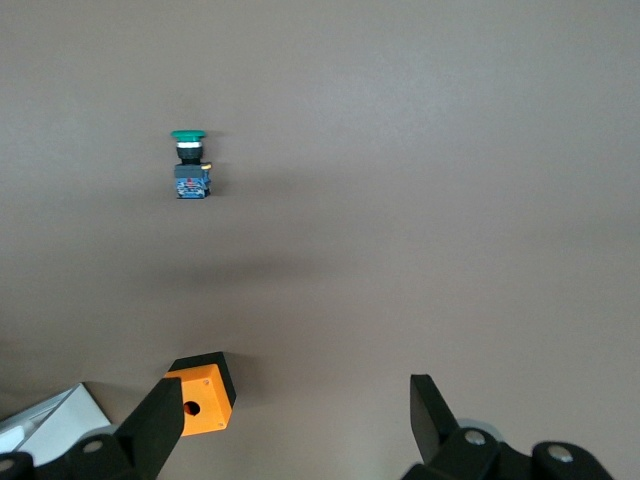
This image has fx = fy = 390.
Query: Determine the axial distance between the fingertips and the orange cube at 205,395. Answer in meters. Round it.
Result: Around 0.31 meters
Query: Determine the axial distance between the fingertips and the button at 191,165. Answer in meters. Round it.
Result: Around 0.30 meters
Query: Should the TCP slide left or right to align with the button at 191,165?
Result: Left
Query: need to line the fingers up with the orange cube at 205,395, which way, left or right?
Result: Left
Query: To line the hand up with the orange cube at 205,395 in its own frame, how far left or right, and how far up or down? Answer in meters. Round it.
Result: 0.13 meters to the left; 0.17 meters down
